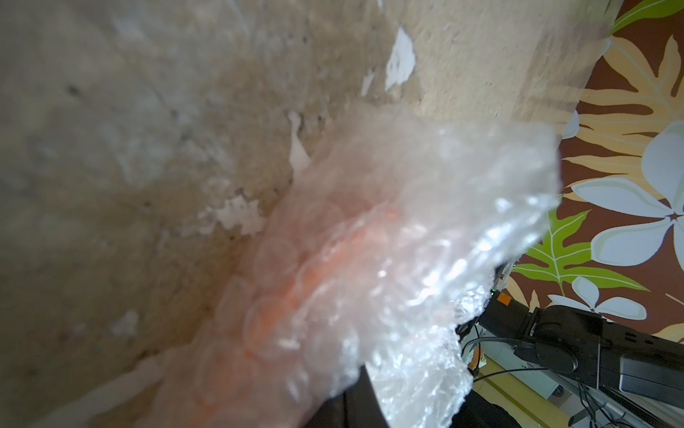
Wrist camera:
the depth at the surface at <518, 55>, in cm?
around 13.7 cm
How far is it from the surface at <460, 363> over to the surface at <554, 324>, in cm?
around 29.5 cm
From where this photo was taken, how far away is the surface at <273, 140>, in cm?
around 5.5 cm
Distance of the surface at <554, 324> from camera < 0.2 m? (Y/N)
N
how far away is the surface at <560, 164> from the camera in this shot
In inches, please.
around 20.3 in
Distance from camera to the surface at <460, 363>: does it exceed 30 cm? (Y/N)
N
